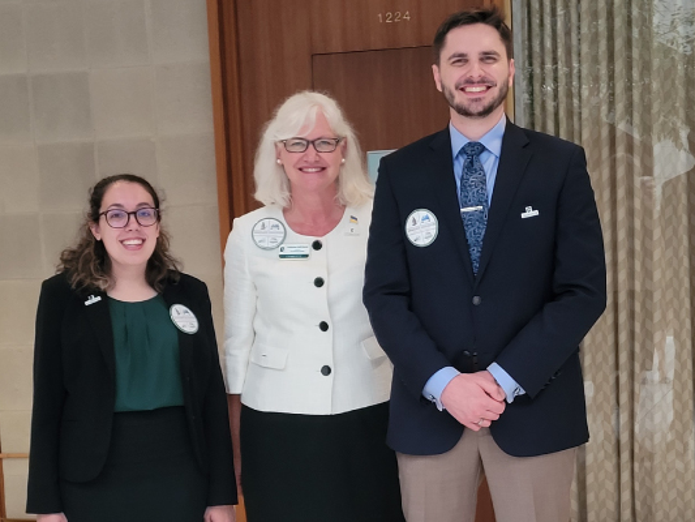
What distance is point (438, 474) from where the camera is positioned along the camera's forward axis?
193 centimetres

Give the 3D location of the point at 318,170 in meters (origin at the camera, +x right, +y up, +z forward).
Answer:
(-0.09, 0.27, 2.34)

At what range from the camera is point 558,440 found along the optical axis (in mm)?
1883

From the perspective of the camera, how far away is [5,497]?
3.93 metres

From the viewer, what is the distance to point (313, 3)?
3.61 m

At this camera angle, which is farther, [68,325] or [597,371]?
[597,371]

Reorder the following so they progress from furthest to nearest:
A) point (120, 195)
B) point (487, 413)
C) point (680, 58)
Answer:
point (680, 58) → point (120, 195) → point (487, 413)

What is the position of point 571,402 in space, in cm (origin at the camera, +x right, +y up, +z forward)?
(55, -35, 193)

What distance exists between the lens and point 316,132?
2.34 metres

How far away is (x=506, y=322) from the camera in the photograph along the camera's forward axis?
188 cm

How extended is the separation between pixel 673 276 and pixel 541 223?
1.75 metres

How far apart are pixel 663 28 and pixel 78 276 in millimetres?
2570

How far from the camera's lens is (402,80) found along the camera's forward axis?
11.7 feet

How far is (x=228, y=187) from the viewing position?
144 inches

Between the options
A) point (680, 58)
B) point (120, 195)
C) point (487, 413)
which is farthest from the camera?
point (680, 58)

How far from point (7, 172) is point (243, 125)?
1.20m

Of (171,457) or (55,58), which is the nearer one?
(171,457)

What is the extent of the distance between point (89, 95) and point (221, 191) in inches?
32.0

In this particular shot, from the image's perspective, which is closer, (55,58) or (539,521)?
(539,521)

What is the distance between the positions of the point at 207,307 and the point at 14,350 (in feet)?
6.72

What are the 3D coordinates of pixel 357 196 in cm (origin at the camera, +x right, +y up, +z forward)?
(3, 20, 240)

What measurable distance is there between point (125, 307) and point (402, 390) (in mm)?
791

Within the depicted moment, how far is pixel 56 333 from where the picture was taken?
2.08 m
